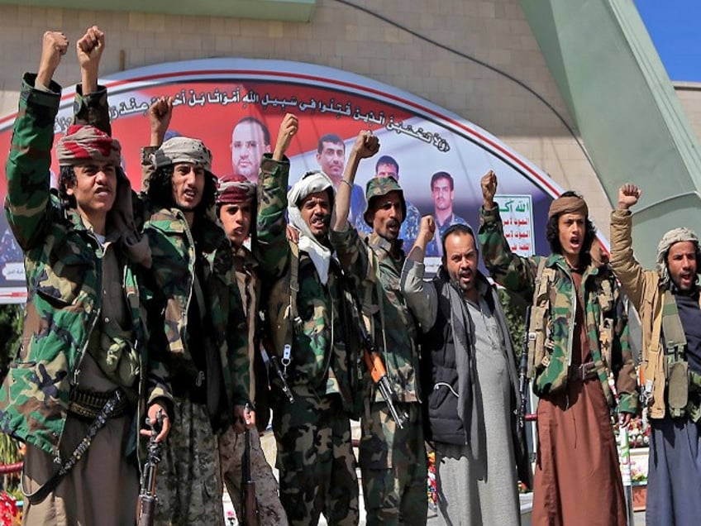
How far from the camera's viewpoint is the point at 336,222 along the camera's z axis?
344 cm

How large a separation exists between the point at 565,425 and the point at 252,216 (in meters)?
1.72

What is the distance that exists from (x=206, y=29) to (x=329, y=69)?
3.95 feet

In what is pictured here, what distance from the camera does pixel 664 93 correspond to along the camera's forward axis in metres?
7.73

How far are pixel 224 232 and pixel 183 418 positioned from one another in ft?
2.27

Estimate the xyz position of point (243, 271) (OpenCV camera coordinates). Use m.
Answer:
(-0.43, 0.04, 3.30)

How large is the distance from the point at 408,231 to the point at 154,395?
515 cm

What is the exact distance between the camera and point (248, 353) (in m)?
2.91

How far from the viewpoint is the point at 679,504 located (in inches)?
153

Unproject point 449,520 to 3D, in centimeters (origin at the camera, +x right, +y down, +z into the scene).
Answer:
(43, 112, 353)

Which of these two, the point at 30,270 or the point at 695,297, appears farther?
the point at 695,297

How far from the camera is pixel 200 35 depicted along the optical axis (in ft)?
24.8

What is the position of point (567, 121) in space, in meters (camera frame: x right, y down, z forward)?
(2.21, -1.43, 8.29)

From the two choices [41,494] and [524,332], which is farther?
[524,332]

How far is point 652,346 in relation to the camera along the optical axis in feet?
13.2

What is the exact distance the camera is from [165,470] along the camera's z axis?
2.59m

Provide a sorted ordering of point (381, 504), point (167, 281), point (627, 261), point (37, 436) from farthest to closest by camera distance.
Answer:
1. point (627, 261)
2. point (381, 504)
3. point (167, 281)
4. point (37, 436)

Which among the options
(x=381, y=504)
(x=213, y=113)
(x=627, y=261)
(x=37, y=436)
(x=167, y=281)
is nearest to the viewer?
(x=37, y=436)

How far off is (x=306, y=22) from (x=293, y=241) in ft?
16.1

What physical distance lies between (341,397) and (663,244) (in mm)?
1940

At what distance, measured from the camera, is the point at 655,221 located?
7926mm

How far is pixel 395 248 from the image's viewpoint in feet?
12.7

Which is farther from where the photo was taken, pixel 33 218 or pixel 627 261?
pixel 627 261
